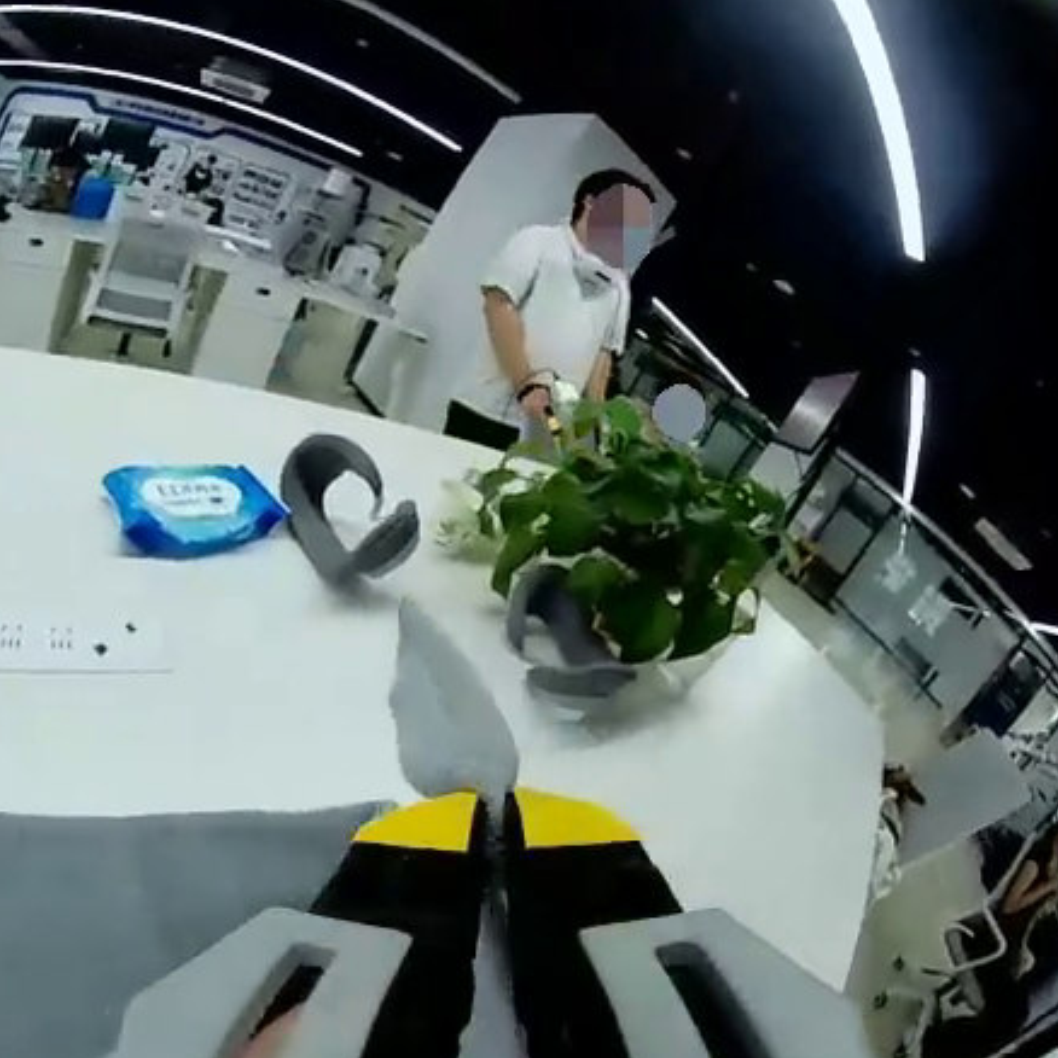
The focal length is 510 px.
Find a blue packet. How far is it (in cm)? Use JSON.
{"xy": [182, 513], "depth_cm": 39.8}
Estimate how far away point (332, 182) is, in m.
4.316
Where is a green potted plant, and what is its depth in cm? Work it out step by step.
Position in the image: (665, 544)
Edges: (582, 603), (671, 442)
Size in the image = √((671 − 582)² + (603 − 442)²) = 184 px
Real size ≈ 19.7 cm
Depth = focal length × real size ÷ size in the image = 510 × 19.7 ÷ 184 = 54.6 cm
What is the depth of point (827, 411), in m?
1.459
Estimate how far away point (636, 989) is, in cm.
4.6
